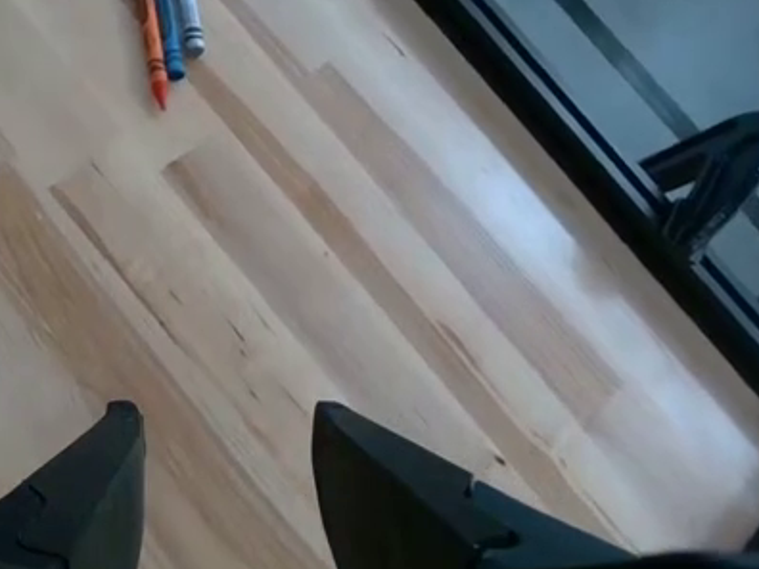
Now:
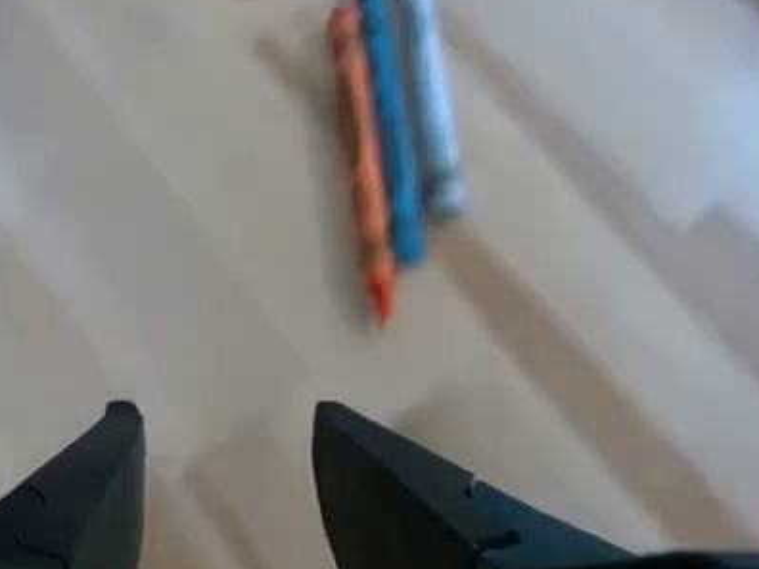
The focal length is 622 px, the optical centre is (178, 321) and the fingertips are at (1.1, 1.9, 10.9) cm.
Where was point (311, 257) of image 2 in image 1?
[120, 73]
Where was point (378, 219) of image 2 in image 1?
[158, 50]
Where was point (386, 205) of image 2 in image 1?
[162, 43]
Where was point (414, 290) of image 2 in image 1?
[178, 93]
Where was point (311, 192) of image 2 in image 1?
[119, 37]
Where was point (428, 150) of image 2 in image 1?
[184, 17]
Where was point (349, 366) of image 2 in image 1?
[143, 135]
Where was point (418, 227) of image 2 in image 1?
[180, 57]
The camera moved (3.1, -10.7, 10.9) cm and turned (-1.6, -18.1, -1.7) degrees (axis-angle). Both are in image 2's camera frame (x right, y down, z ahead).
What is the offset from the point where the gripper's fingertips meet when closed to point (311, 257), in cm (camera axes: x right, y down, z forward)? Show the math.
Match in image 1: (120, 73)
Lens distortion: small
Without the rotation = (120, 73) rotated by (1.6, 18.1, 1.7) degrees = (328, 48)
Disparity in y = 48 - 257 = -209 px
Pixels from centre = 48 - 321 = -273 px
Depth = (focal length × move down - pixels from centre × move ahead) / disparity = (622 × (-10.7) - (-273) × 10.9) / (-209) = (-6655.4 - (-2975.7)) / (-209) = -3679.7 / (-209) = 17.6 cm
Right of the camera = (x - centre x) × depth / focal length = (311 - 178) × 17.6 / 622 = 3.8 cm
Down from the camera = (y - centre y) × depth / focal length = (257 - 321) × 17.6 / 622 = -1.8 cm
From the fingertips = (right, down, depth) - fingertips = (3.8, -1.8, 17.6) - (1.1, 1.9, 10.9) = (2.7, -3.7, 6.7) cm
Between the fingers? no
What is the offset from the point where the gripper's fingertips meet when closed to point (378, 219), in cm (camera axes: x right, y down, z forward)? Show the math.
Match in image 1: (158, 50)
Lens distortion: small
Without the rotation = (158, 50) rotated by (1.6, 18.1, 1.7) degrees = (369, 19)
Disparity in y = 19 - 219 = -200 px
Pixels from centre = 19 - 321 = -302 px
Depth = (focal length × move down - pixels from centre × move ahead) / disparity = (622 × (-10.7) - (-302) × 10.9) / (-200) = (-6655.4 - (-3291.8)) / (-200) = -3363.6 / (-200) = 16.8 cm
Right of the camera = (x - centre x) × depth / focal length = (378 - 178) × 16.8 / 622 = 5.4 cm
Down from the camera = (y - centre y) × depth / focal length = (219 - 321) × 16.8 / 622 = -2.8 cm
From the fingertips = (right, down, depth) - fingertips = (5.4, -2.8, 16.8) - (1.1, 1.9, 10.9) = (4.3, -4.7, 5.9) cm
Between the fingers? no
